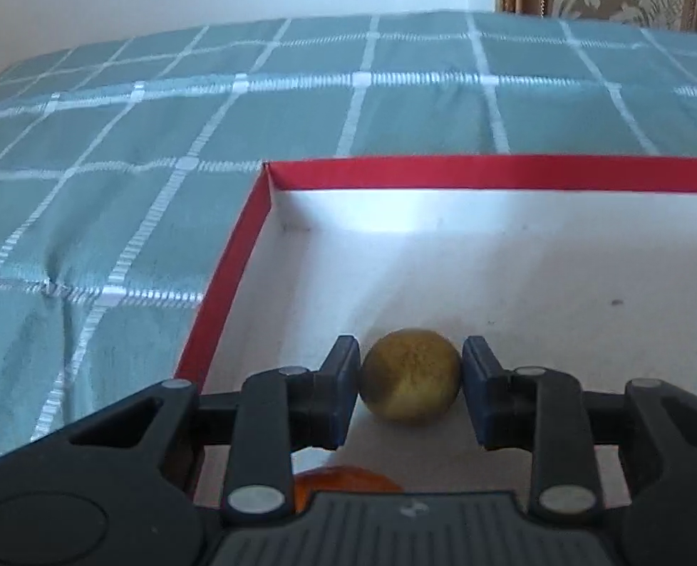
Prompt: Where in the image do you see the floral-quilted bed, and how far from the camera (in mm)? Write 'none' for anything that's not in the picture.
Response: none

Prompt: Is there a round brown fruit in this image?
Response: yes

